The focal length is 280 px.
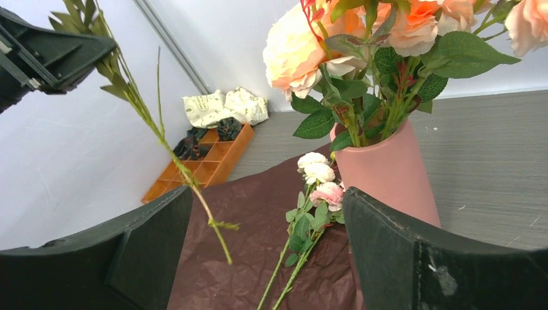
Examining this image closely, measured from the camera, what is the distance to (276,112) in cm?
97.7

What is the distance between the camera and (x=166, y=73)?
0.96m

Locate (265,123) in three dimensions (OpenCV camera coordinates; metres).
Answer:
(-0.019, -0.121, 0.962)

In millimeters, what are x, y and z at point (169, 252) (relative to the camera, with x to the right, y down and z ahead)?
(-43, 40, 119)

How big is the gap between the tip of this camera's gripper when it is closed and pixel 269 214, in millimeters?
530

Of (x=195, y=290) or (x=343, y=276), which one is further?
(x=195, y=290)

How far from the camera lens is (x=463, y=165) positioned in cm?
52.9

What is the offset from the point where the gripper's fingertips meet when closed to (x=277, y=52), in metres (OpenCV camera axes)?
(0.008, -0.090, 0.040)

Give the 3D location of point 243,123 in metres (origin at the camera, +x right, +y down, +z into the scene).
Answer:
(-0.092, -0.119, 0.932)

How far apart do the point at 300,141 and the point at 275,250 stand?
334 millimetres

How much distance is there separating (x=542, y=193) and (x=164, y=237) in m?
0.57

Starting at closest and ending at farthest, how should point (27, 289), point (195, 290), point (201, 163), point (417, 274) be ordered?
1. point (27, 289)
2. point (417, 274)
3. point (195, 290)
4. point (201, 163)

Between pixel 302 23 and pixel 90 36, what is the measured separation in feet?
0.92

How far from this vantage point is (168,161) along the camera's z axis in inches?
38.73

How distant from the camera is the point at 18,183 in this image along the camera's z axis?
666mm

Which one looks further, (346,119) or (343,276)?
(343,276)

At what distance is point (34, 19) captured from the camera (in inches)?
26.95

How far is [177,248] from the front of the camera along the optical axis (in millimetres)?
129

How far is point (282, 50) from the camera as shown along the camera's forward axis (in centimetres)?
18.4

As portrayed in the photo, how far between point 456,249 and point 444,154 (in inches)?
23.15

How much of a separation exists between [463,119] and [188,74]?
868mm

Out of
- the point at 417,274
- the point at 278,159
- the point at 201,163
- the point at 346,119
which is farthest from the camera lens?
the point at 201,163

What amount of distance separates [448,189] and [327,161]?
0.25m

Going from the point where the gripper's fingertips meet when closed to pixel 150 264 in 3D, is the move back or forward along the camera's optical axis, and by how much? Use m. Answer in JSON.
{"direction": "back", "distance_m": 0.049}

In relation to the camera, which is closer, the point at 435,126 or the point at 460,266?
the point at 460,266

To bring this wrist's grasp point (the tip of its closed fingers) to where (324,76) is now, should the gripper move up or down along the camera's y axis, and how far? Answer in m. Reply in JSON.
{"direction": "up", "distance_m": 0.075}

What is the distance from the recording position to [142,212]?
10.3cm
